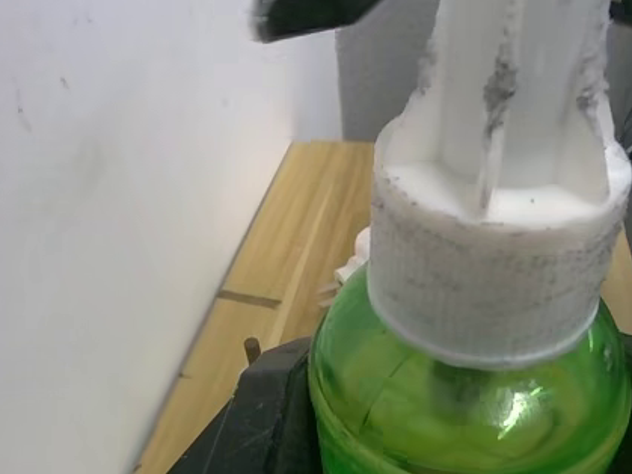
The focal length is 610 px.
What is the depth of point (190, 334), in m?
0.384
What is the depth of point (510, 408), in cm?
6.5
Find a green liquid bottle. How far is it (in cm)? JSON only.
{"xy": [462, 471], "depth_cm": 6.4}
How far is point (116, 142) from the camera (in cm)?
28.7
